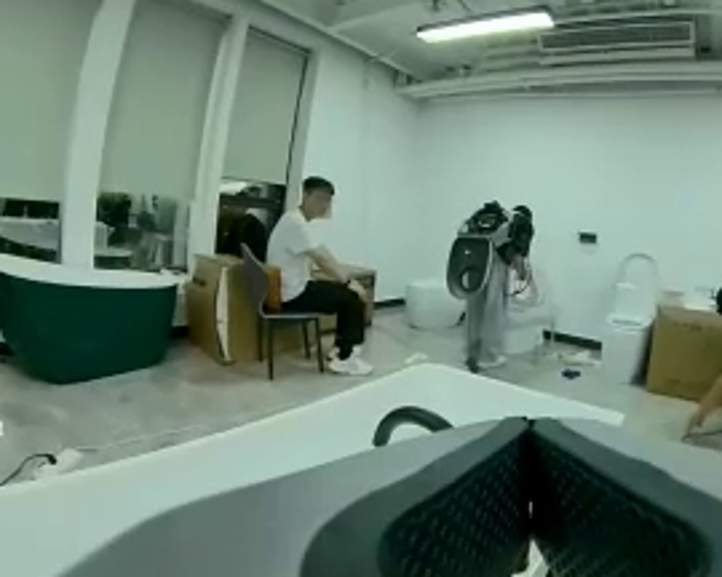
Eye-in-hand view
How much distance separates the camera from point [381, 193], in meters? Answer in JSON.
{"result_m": 4.232}
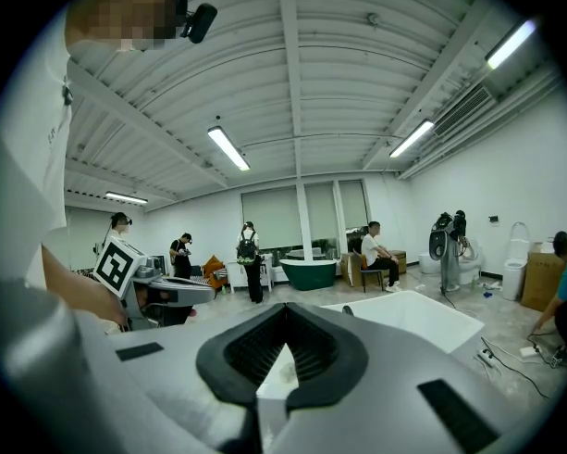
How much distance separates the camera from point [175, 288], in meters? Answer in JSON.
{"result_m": 0.167}
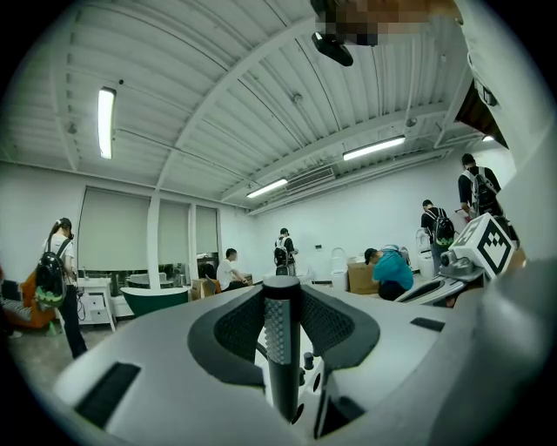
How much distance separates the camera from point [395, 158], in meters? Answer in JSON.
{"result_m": 2.308}
